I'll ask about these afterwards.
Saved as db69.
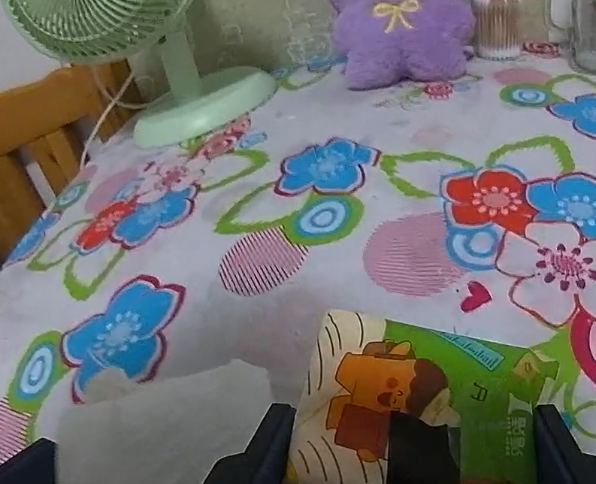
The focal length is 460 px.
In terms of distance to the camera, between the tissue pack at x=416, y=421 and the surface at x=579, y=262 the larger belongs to the surface at x=579, y=262.
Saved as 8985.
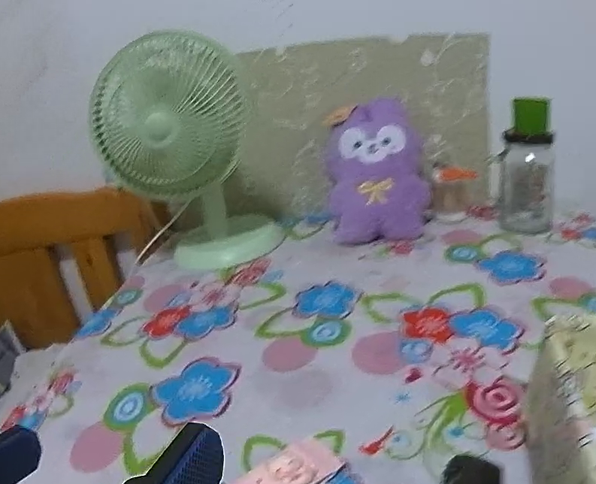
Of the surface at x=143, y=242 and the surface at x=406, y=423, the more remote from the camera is the surface at x=143, y=242.
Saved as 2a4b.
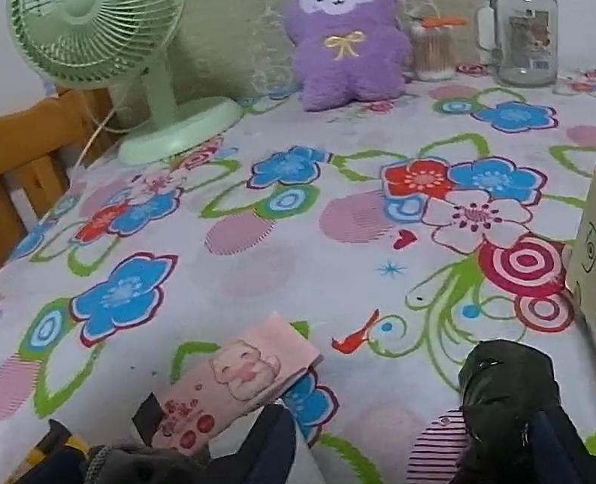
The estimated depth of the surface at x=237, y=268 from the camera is two hundred ninety millimetres.
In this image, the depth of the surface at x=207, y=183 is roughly four hundred twenty-one millimetres.
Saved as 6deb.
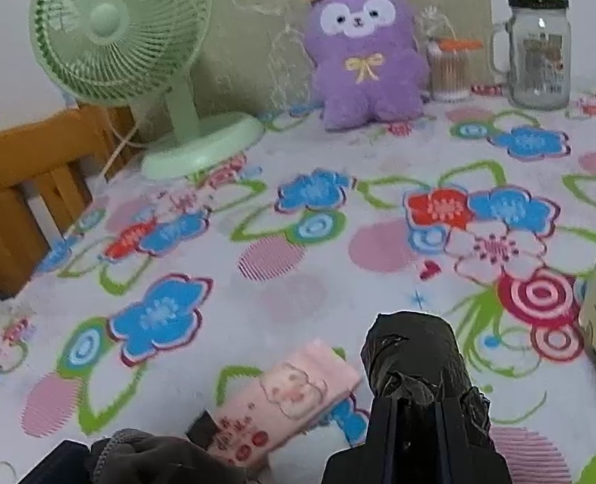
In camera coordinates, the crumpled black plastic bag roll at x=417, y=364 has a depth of one hundred thirty-one millimetres.
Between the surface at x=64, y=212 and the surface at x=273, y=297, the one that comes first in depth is the surface at x=273, y=297.
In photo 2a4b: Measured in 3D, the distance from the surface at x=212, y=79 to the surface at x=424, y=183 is four hundred fifty-one millimetres.
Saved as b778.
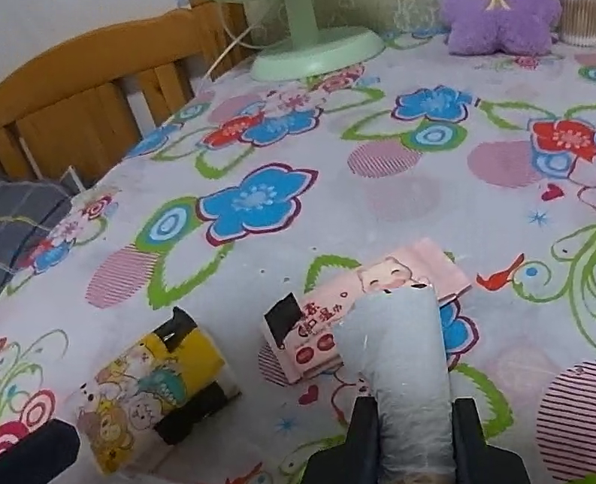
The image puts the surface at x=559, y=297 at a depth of one hundred eighty-four millimetres.
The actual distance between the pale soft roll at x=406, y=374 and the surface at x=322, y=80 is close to four hundred forty-three millimetres.
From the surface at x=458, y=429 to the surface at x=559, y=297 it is one hundred twenty-three millimetres.
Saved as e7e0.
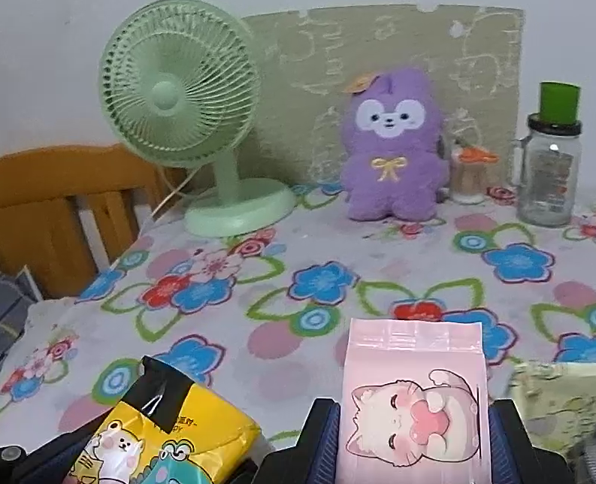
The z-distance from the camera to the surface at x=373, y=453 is one hundred four millimetres.
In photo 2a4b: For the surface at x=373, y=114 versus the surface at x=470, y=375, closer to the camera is the surface at x=470, y=375.
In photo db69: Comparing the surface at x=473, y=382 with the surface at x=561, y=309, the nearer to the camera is the surface at x=473, y=382.
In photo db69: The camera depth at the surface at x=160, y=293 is two hundred sixty-seven millimetres.
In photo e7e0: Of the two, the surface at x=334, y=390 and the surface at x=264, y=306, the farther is the surface at x=264, y=306.
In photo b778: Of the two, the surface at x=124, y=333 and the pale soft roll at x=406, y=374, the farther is the surface at x=124, y=333.
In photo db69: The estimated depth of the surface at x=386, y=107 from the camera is three hundred eighty-seven millimetres.
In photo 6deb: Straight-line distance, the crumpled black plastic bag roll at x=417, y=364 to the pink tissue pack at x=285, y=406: one hundred four millimetres.
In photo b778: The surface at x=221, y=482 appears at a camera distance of one hundred sixty-four millimetres.
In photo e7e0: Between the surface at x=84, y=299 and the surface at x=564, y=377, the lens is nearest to the surface at x=564, y=377.
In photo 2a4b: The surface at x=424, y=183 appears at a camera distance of three hundred twenty-two millimetres.
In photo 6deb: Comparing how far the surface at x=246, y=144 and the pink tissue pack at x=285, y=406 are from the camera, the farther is the surface at x=246, y=144.
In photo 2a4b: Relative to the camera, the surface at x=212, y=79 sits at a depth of six hundred fifty-eight millimetres.
